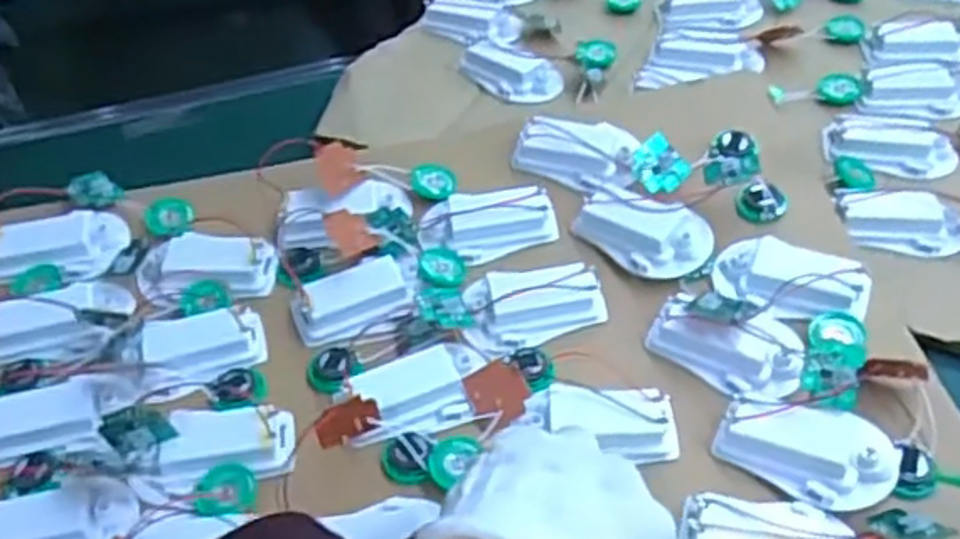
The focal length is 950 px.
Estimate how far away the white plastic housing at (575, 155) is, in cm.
59.3
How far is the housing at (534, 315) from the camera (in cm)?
52.6
